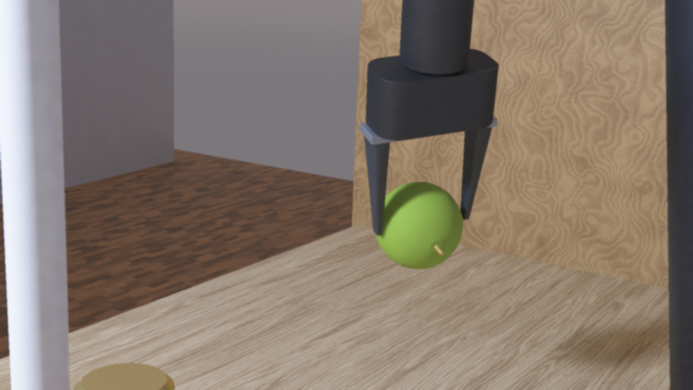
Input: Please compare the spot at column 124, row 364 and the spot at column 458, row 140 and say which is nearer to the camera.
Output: The spot at column 124, row 364.
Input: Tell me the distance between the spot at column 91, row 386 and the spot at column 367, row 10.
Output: 872 mm.
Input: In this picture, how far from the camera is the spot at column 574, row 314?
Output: 1027 mm.
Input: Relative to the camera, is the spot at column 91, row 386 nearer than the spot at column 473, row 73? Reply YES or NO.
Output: YES.
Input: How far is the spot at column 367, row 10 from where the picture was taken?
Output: 1283 mm.
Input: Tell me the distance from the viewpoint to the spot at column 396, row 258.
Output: 703 mm.
